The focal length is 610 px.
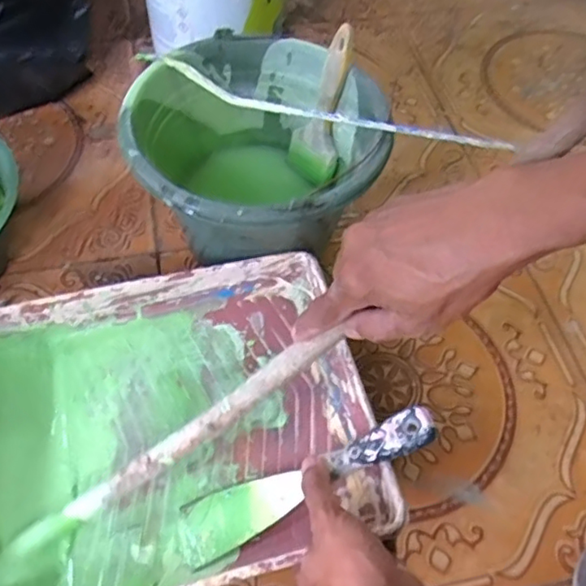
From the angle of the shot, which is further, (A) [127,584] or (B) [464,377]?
(B) [464,377]

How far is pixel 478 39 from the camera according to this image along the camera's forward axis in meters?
0.935

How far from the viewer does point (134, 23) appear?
0.913 meters

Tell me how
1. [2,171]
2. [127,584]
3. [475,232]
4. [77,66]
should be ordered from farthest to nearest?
[77,66] > [2,171] > [127,584] > [475,232]

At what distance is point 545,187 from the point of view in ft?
0.938

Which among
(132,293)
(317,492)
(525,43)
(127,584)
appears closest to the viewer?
(317,492)

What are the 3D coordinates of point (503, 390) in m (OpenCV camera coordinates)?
(0.208, 0.096, 0.599)

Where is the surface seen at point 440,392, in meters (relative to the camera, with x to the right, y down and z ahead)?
(0.145, 0.098, 0.598)

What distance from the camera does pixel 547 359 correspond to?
61.8cm

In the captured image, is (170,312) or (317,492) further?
(170,312)

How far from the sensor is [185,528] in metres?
0.462

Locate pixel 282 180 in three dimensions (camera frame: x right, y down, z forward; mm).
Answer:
(-12, -131, 709)

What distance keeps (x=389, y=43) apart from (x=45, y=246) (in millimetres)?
609

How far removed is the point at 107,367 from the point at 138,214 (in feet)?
0.688

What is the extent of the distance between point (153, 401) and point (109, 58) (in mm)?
565

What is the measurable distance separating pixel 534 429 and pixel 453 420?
7.6cm

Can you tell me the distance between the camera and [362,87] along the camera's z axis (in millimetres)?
601

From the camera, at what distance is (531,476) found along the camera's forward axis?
1.807 feet

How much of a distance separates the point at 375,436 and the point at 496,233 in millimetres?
201

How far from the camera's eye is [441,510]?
1.747 feet

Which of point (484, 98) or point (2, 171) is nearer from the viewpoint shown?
point (2, 171)

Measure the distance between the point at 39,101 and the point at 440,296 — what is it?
68.4 centimetres

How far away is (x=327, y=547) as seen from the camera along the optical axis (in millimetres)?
379
